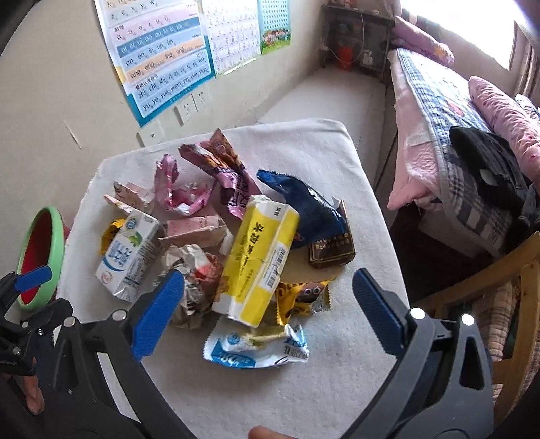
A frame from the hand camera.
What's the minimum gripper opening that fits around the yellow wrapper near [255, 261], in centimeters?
around 4.8cm
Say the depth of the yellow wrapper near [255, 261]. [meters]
around 0.171m
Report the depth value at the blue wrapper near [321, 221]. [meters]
around 0.208m
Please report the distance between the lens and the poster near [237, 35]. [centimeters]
around 66.9cm
